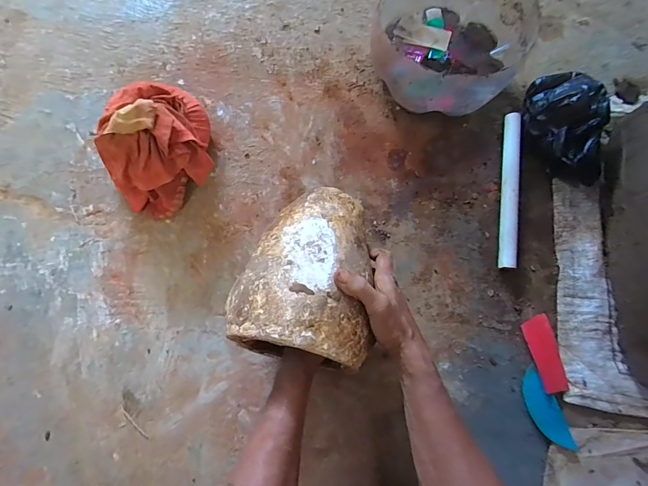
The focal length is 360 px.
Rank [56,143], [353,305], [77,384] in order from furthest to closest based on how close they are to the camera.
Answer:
[56,143], [77,384], [353,305]

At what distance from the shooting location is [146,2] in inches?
27.43

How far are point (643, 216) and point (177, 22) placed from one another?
32.57 inches

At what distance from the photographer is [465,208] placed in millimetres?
596

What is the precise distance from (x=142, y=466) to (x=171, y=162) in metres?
0.445

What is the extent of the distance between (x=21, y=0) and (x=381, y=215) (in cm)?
80.3

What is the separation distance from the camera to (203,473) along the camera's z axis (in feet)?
1.685

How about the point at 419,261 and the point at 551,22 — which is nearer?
the point at 419,261

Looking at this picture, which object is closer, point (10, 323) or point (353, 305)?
point (353, 305)

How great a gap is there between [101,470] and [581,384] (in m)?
0.698

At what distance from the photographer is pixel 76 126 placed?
64.1cm

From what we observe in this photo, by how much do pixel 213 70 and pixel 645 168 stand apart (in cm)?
72.0

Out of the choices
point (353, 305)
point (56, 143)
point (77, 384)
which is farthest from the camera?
point (56, 143)

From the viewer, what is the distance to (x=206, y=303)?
56.5cm

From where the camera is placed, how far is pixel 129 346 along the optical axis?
556 mm

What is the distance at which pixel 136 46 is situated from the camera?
2.212ft

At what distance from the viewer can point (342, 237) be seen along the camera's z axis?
0.449 metres

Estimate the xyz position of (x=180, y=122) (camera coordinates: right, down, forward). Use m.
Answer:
(-0.211, -0.176, 0.533)

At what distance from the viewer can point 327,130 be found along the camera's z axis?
2.073 ft

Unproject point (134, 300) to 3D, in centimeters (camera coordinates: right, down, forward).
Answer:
(-29.9, 9.1, 57.2)

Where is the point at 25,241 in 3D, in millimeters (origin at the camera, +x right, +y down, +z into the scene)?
(-495, -3, 603)

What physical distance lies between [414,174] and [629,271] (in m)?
0.330
